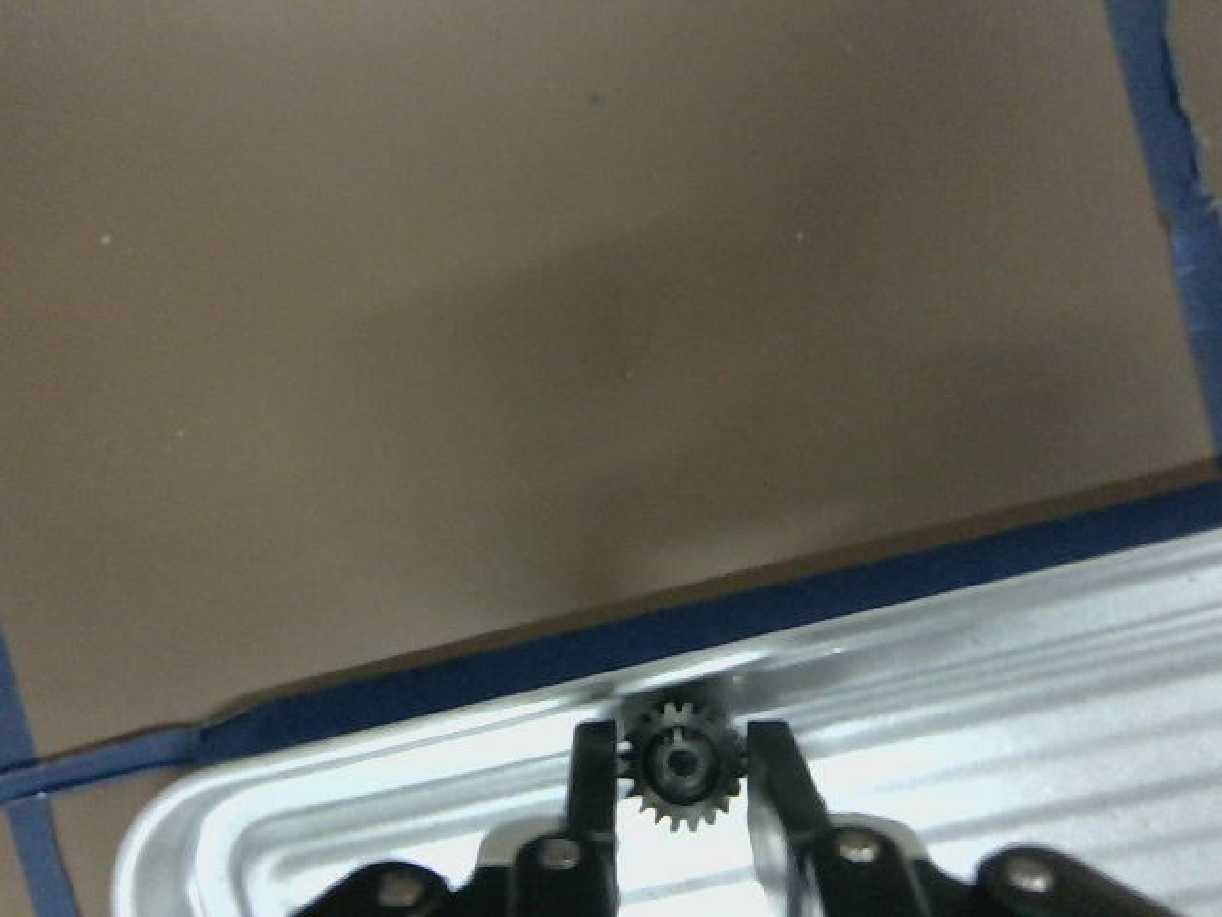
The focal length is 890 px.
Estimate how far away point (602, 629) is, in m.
0.167
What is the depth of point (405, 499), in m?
0.170
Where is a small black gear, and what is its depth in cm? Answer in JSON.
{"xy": [684, 753], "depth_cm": 15.5}
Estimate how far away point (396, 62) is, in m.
0.167
